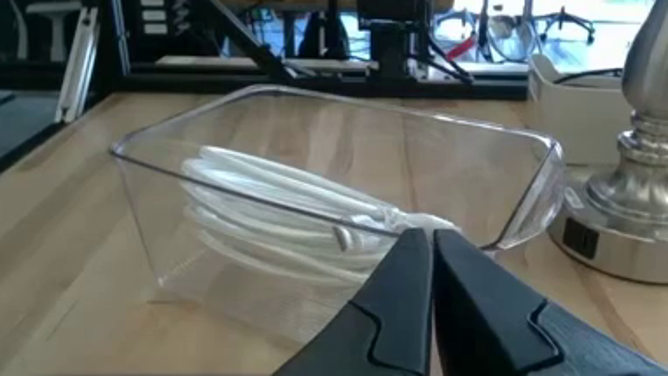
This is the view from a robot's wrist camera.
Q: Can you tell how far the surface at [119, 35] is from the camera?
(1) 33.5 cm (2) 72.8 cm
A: 2
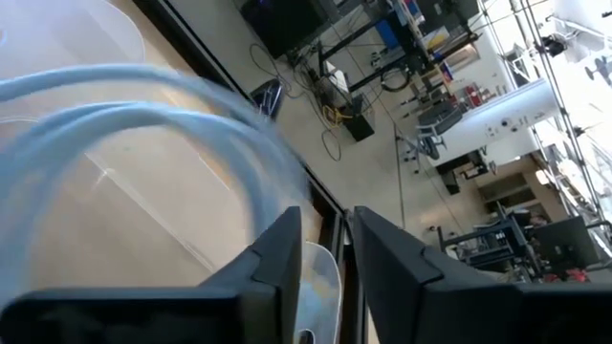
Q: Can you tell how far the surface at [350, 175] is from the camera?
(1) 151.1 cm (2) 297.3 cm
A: 2
